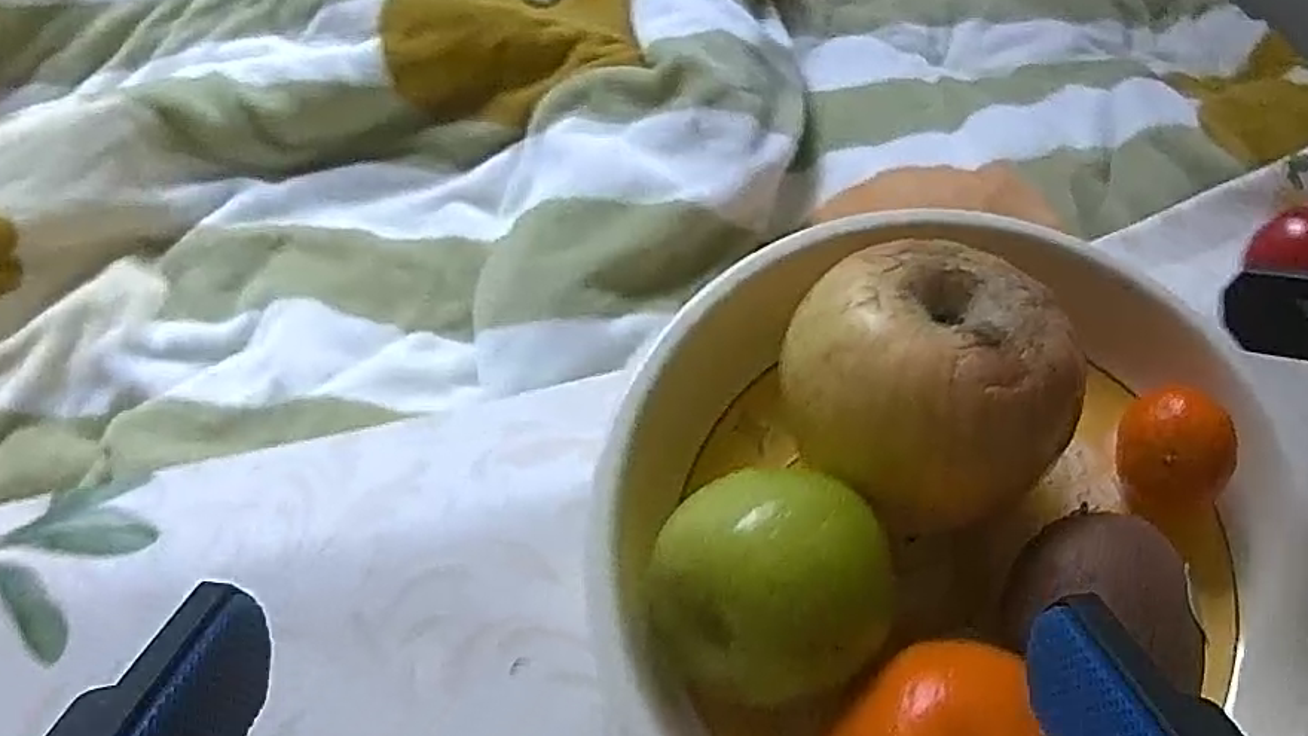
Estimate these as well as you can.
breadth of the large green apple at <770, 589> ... 2.0 inches.
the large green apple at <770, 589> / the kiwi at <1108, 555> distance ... 3.0 inches.
